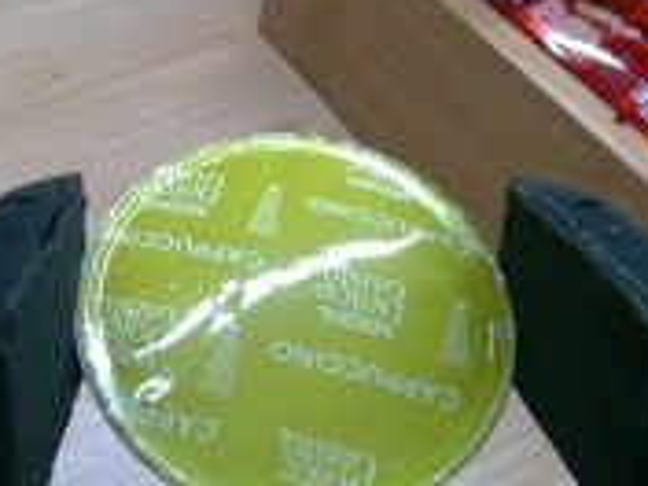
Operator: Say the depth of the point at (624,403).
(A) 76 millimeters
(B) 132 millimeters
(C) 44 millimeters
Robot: A
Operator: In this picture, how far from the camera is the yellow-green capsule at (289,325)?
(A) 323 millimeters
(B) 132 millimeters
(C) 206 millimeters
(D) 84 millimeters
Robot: D
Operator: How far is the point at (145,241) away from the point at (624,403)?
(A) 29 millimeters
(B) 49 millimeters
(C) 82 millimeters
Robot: B
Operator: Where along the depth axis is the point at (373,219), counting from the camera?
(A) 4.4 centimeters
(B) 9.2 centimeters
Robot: B
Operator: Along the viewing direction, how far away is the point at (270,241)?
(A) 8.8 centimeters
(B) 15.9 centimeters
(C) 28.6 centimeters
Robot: A
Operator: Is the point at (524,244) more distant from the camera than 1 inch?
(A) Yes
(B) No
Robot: A
